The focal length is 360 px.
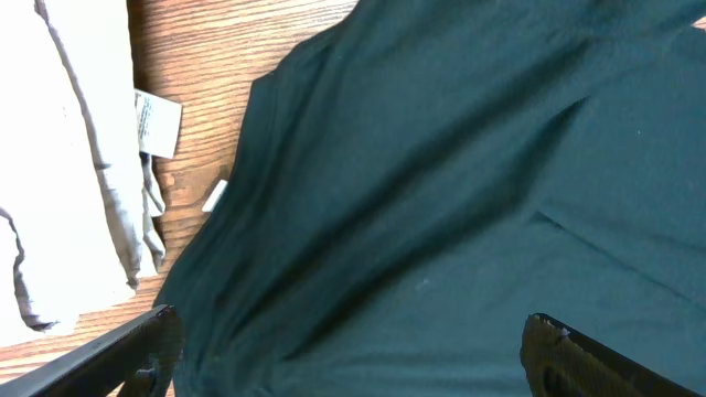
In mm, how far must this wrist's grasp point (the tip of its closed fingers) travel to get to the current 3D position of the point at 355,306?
182

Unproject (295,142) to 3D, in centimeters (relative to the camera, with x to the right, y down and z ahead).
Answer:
(-4.1, -4.0, 25.1)

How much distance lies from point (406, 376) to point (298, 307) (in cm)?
10.3

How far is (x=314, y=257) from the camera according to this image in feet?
0.870

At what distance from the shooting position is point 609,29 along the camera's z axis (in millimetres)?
237

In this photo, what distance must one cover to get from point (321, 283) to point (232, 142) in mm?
121

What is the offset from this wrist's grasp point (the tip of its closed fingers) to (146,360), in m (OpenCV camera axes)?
(-0.046, 0.003, -0.015)

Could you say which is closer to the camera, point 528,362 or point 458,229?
point 528,362

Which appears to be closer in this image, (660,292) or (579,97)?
(579,97)

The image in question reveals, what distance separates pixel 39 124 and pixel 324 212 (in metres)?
0.165

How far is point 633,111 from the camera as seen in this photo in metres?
0.246

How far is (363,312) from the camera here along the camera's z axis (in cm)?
27.3

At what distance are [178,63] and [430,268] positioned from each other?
0.229m

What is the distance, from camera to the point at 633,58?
0.788ft

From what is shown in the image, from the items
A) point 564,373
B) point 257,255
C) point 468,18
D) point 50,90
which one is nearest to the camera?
point 564,373

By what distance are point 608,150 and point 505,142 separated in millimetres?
74

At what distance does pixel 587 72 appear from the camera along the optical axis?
0.793ft

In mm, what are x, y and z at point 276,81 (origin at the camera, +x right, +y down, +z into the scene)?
(-53, -81, 243)

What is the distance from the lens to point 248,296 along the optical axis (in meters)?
0.270

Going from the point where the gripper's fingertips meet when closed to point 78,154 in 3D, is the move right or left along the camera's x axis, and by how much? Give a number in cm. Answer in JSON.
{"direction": "left", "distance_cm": 13.7}

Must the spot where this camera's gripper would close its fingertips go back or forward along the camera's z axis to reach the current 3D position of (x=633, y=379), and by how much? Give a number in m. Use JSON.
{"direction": "back", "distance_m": 0.035}

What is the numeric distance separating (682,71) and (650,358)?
0.216m

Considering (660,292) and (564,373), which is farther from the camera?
(660,292)

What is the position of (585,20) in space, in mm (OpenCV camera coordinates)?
(154, -120, 236)

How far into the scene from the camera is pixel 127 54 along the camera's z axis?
193mm

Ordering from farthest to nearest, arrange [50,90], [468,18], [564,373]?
[468,18]
[50,90]
[564,373]

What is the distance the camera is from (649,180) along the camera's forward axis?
0.254m
